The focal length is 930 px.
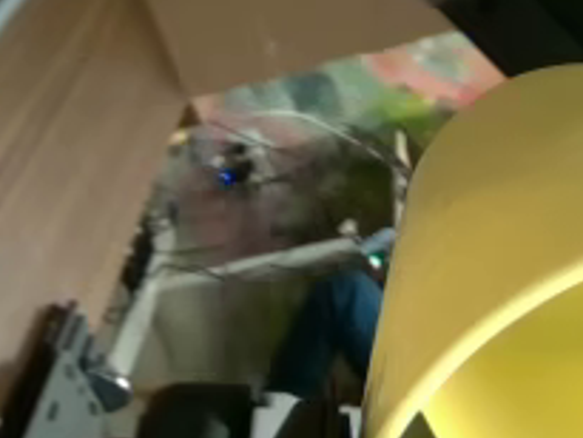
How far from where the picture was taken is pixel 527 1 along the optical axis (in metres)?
0.22

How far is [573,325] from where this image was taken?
153mm

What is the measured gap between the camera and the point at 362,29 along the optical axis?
36.88 inches

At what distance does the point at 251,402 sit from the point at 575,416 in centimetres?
38.4

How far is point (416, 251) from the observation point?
10.9 cm

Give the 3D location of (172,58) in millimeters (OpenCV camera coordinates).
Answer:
(-123, -168, 963)

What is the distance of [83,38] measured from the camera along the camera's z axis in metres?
0.78

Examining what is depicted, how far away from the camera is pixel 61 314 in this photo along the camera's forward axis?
65.9 centimetres

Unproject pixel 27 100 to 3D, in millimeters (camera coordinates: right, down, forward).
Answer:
(-188, -86, 670)

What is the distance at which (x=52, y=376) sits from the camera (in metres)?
0.60

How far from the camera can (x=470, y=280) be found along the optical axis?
0.09 m

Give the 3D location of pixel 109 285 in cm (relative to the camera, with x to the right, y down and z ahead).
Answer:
(-14.1, 5.0, 74.8)

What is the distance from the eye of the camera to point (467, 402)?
0.15 metres
